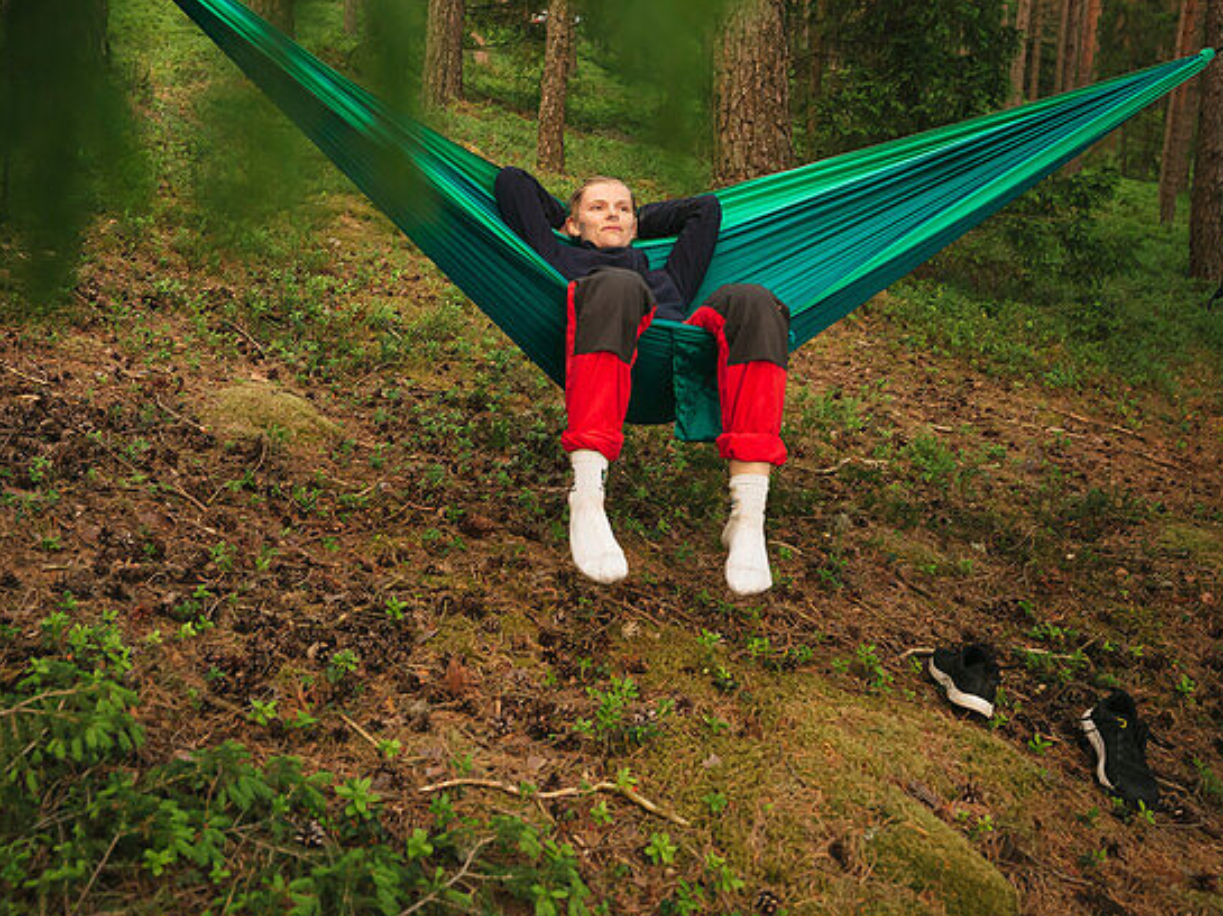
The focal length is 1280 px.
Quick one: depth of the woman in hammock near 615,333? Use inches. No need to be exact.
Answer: Approx. 110 inches.
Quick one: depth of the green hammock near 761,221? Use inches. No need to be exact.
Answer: Approx. 122 inches.
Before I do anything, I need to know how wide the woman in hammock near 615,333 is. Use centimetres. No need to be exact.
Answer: Approx. 50 centimetres.
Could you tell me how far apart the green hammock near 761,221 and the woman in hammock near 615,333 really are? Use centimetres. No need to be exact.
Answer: Approx. 56 centimetres.
